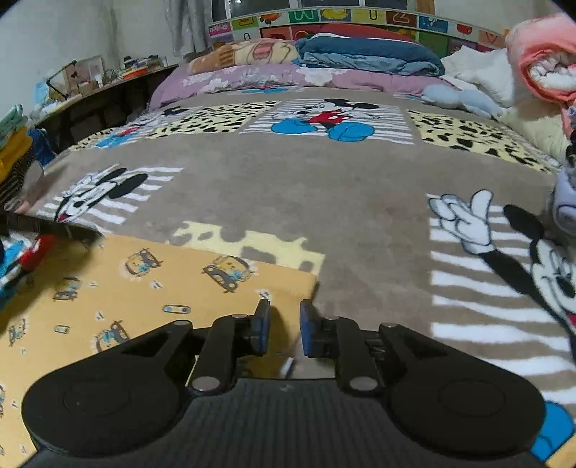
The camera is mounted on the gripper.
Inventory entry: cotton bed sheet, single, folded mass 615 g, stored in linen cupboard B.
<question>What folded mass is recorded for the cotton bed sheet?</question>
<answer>The recorded folded mass of the cotton bed sheet is 615 g.</answer>
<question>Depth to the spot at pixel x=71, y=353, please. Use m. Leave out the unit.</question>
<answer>0.131</answer>
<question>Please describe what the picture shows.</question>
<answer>A black gripper is positioned at a yellow cloth printed with small vehicles, above a bed covered with a cartoon-patterned blanket and with folded bedding around its edges.</answer>
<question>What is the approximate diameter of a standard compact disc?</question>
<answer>Approximately 12 centimetres</answer>
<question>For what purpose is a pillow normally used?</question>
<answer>It is normally used to support the head while a person is resting or sleeping.</answer>
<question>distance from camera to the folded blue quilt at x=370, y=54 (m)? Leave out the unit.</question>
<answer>0.772</answer>
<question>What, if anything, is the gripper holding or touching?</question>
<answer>A piece of fabric</answer>
